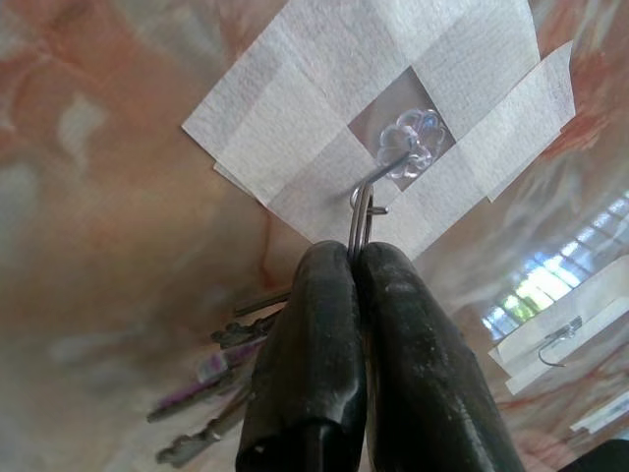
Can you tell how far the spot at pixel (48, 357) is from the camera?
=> approximately 12.1 centimetres
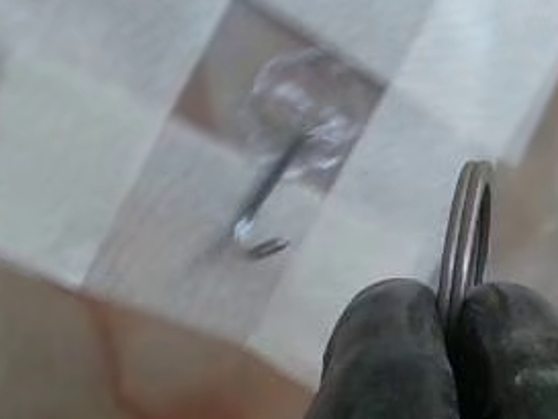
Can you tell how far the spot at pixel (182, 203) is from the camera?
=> approximately 14.4 centimetres
